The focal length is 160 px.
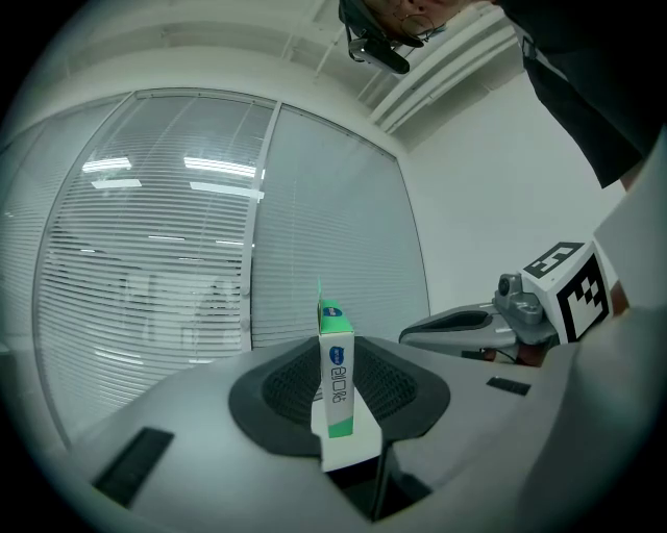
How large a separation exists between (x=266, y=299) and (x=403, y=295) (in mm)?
707

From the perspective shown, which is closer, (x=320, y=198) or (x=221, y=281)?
(x=221, y=281)

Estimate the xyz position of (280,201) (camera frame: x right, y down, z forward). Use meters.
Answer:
(-0.218, -0.269, 0.611)

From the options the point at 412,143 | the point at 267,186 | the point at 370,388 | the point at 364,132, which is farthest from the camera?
the point at 412,143

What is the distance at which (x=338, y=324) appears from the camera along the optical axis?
99mm

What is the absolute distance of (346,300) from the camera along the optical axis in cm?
65.5

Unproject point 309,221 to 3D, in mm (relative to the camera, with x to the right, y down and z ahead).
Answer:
(-103, -191, 652)

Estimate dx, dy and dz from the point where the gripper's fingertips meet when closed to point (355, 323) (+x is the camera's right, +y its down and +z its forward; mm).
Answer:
(90, 195, 542)

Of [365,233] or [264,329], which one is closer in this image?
[264,329]

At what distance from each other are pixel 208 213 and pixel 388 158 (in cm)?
130.0

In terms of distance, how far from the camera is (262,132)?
2.071 ft

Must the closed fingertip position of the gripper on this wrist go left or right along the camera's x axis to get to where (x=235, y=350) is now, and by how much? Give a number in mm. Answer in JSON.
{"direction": "left", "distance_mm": 323}

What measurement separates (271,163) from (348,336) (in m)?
0.797

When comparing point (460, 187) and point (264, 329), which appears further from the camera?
point (460, 187)

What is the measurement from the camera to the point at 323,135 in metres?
0.827

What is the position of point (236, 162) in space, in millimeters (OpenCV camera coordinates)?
(-419, -446, 545)

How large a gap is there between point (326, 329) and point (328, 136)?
115.5 centimetres

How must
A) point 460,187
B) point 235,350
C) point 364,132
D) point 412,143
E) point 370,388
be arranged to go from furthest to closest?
point 412,143
point 364,132
point 460,187
point 235,350
point 370,388

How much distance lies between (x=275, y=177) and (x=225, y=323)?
2.013ft

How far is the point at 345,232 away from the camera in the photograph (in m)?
0.728

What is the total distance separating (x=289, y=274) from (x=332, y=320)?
0.491 meters

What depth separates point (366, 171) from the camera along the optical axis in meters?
0.919

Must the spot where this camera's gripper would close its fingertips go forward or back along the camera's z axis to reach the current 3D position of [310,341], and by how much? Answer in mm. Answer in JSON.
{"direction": "back", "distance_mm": 22}

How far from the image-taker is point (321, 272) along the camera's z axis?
629 mm

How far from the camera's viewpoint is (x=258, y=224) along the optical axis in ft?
1.803

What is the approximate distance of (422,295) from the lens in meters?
0.921

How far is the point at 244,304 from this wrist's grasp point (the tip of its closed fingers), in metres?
0.464
